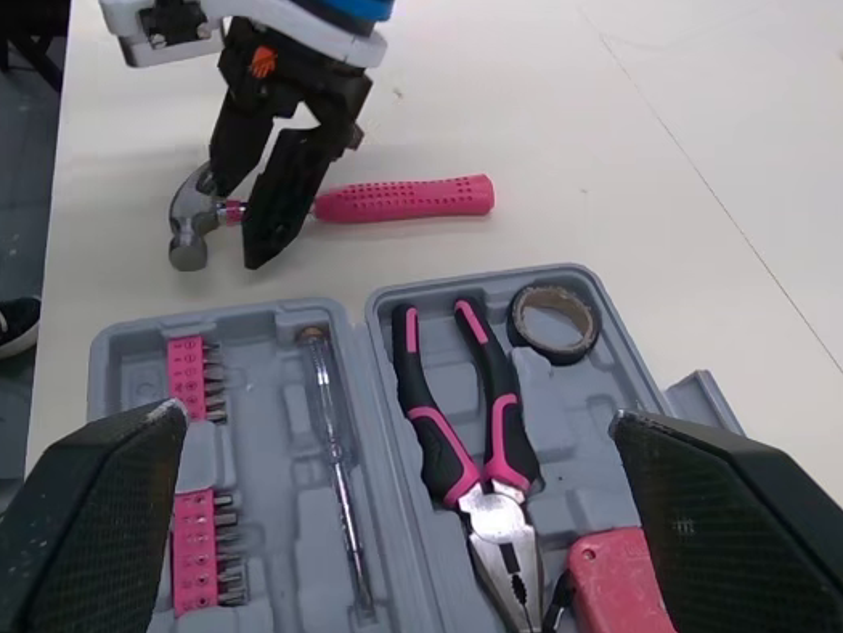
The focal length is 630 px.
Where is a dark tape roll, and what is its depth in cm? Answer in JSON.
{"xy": [559, 299], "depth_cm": 30.7}
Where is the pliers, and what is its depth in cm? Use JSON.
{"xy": [500, 529], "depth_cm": 24.3}
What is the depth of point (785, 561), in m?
0.06
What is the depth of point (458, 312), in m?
0.30
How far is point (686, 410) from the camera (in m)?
0.26
